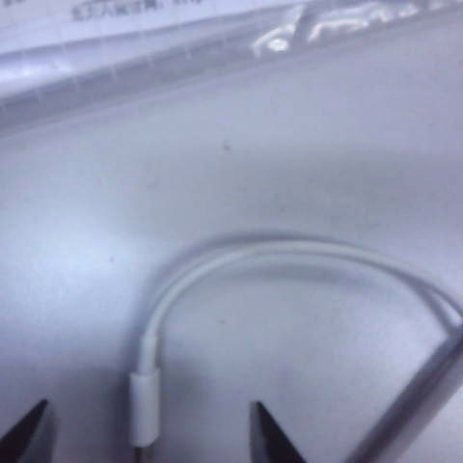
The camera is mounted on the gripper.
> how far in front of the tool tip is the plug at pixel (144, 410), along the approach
1.6cm
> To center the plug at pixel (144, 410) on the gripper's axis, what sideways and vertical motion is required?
0.4cm left, 2.0cm down
